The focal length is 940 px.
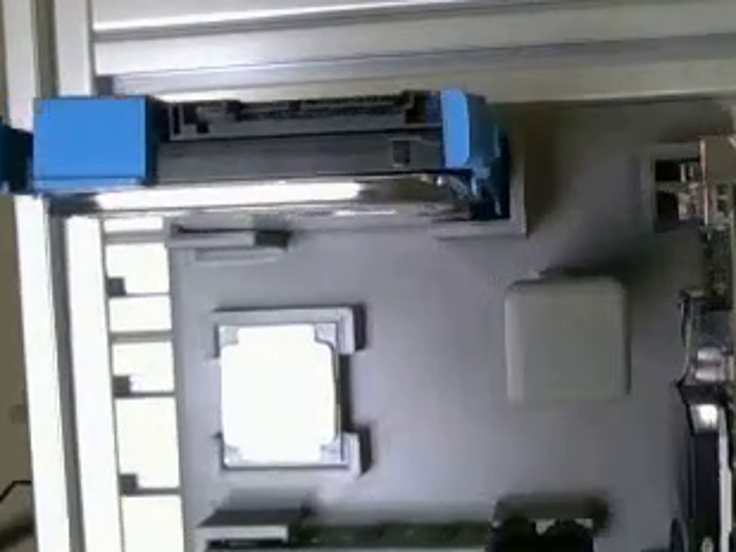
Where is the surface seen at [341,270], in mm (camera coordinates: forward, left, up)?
(358, 9, 2)

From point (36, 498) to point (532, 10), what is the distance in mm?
276

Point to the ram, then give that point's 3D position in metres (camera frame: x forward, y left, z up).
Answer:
(387, 531), at (0.353, -0.008, -0.097)

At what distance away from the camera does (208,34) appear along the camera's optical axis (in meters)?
0.379

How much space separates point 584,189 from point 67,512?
24.3 cm

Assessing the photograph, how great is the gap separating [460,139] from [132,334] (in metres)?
0.231

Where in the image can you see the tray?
[420,410]

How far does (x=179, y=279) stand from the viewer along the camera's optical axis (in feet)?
1.219

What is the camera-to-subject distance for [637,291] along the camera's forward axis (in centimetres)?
33.7

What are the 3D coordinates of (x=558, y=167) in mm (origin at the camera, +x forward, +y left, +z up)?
(344, -71, 40)

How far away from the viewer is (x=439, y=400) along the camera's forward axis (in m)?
0.351

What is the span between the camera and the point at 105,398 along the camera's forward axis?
1.269 feet

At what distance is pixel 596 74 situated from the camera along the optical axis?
13.74 inches

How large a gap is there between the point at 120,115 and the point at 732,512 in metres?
0.199

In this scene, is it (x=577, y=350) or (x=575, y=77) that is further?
(x=575, y=77)

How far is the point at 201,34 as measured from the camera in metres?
0.379

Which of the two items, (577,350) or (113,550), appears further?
(113,550)

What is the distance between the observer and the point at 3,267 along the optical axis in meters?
1.324

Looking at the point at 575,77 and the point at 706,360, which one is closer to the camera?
the point at 706,360
